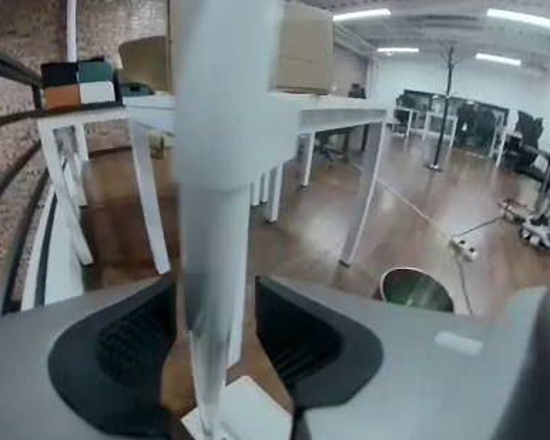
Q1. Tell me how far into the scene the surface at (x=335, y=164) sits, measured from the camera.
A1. Around 2.47 m

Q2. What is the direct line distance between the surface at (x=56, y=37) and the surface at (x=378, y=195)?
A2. Around 3.61 m

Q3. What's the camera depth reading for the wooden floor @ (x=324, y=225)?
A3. Around 1.41 m

